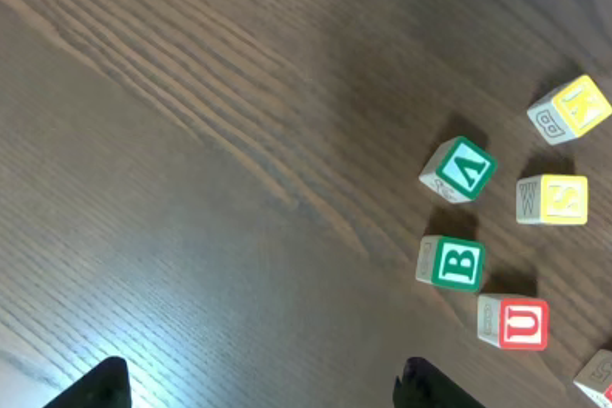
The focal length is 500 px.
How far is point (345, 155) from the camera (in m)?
0.340
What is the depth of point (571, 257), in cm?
33.9
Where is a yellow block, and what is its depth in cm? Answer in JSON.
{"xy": [581, 102], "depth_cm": 31.3}
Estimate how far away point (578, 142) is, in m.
0.343
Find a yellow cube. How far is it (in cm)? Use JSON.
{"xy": [554, 195], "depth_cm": 31.0}
